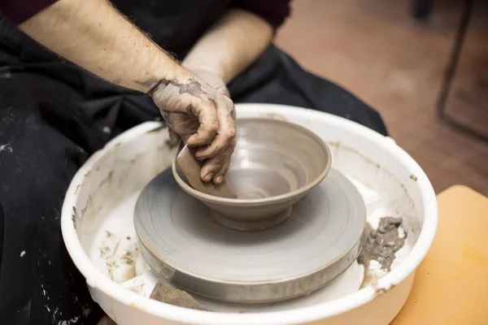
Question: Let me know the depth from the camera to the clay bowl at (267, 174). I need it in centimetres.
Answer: 111.2 centimetres

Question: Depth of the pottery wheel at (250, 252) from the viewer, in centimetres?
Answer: 97.3 centimetres

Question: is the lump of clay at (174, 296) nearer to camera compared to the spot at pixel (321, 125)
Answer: yes

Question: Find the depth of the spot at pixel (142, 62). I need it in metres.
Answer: 1.022 metres

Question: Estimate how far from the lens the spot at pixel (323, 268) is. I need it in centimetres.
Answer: 93.7 centimetres

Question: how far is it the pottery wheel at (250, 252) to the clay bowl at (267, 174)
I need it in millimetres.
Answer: 171 millimetres

